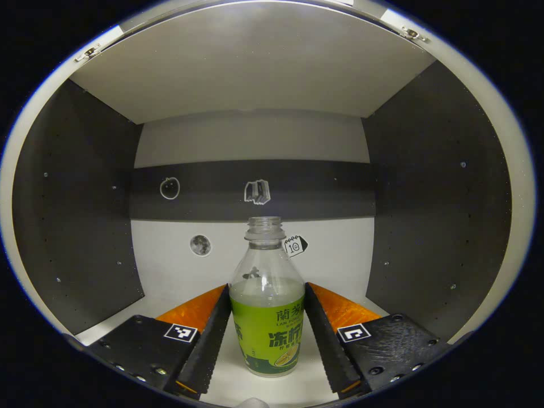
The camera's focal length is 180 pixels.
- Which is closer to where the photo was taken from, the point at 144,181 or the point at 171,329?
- the point at 171,329
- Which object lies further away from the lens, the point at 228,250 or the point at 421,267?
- the point at 228,250
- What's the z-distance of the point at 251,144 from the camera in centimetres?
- 29.0 centimetres
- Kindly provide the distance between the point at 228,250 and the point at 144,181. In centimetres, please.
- 21.3 centimetres
